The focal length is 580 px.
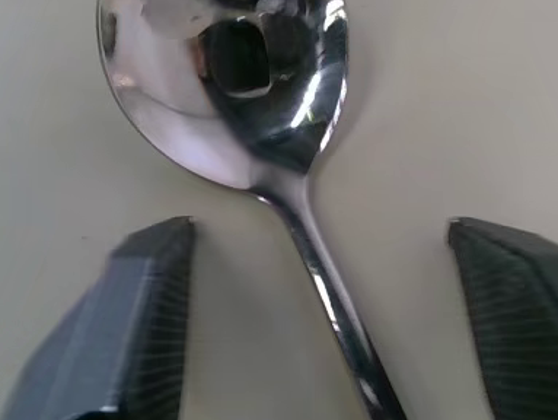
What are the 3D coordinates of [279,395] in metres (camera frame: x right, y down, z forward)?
(0.000, 0.031, 0.095)

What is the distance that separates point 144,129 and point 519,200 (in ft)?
0.231

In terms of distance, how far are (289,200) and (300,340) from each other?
0.025 meters

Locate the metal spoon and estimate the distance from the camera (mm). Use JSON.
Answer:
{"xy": [229, 41], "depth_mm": 103}

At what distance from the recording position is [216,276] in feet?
0.333

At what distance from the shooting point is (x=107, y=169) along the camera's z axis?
10.6 cm

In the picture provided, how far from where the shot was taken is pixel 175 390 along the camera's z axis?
0.269 feet

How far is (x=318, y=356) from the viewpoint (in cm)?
9.8

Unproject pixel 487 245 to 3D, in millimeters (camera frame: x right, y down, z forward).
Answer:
(31, 5, 89)

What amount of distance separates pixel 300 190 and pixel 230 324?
27 mm

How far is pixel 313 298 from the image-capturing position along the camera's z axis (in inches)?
3.99

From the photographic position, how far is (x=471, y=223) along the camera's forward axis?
0.328 ft

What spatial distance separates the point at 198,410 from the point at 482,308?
0.156ft

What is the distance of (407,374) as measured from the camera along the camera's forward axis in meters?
0.097

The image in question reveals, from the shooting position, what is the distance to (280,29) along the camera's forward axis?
105 millimetres
